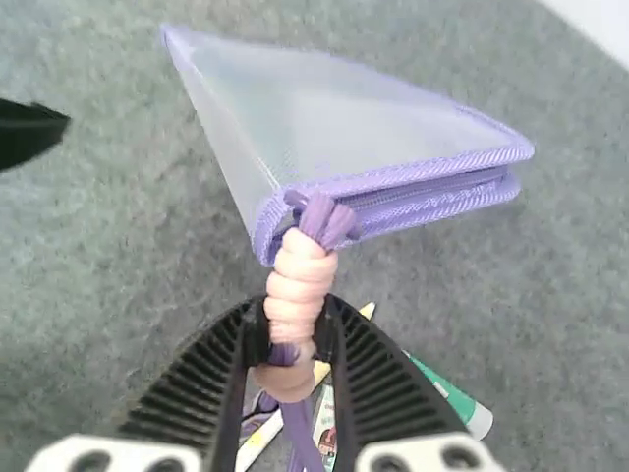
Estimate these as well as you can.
The point at [51, 390] — depth in centimeters? Round it. about 26 cm
If you measured from the camera, would the point at [570, 131] or the point at [140, 209] be closer? the point at [140, 209]
The point at [403, 339] is how far from the camera in centimeters? Round it. about 29 cm
Checking: how far is the point at [371, 243] from my camera right now in centimeters? Round it. about 31 cm
quick q: the point at [525, 233] under 70 cm from the cam? yes
